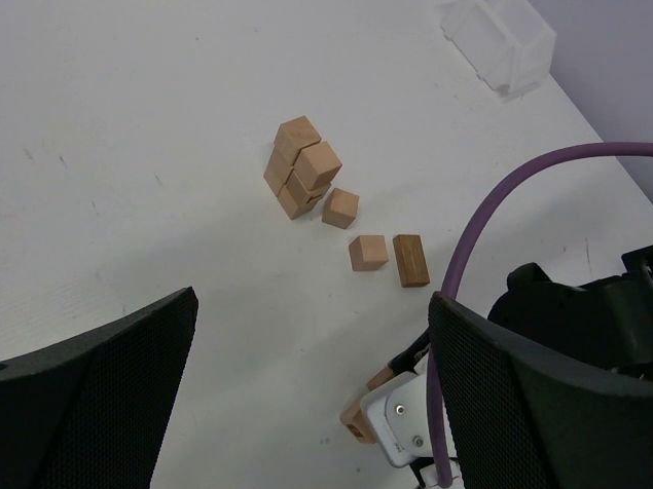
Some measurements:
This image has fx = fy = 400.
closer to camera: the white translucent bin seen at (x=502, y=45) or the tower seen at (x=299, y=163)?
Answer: tower
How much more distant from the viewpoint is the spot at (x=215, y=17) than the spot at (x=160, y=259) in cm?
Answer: 13.9
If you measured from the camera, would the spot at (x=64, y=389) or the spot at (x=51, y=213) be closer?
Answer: spot at (x=64, y=389)
